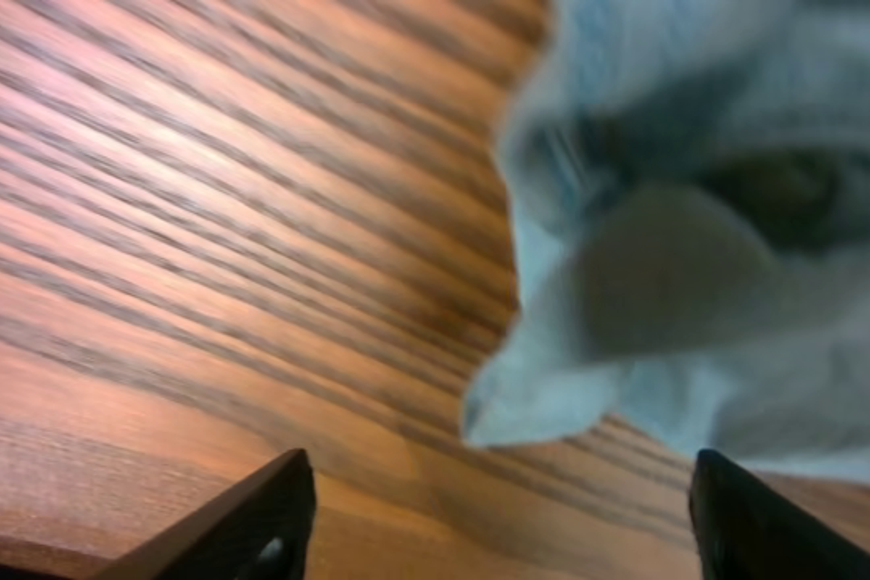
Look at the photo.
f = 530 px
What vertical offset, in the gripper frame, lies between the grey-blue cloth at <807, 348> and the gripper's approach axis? 1.5 centimetres up
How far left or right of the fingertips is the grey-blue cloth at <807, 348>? 6.3 centimetres to the right
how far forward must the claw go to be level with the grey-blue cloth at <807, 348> 2.0 centimetres
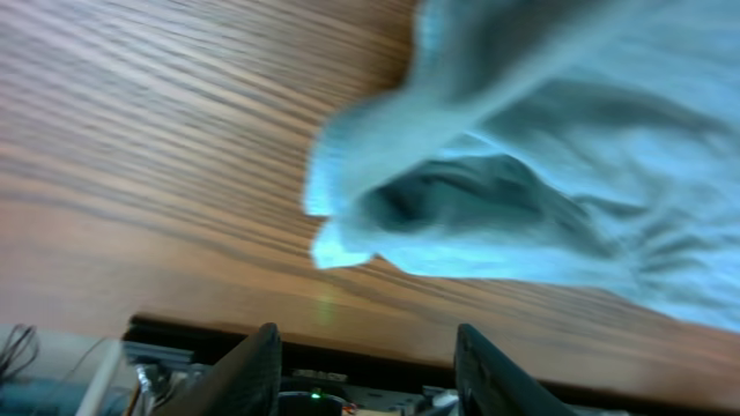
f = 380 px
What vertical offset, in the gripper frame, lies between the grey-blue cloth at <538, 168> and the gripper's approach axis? 2.2 centimetres up
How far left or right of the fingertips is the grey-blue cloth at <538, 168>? 6.6 centimetres to the right
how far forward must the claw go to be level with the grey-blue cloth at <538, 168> 6.7 centimetres
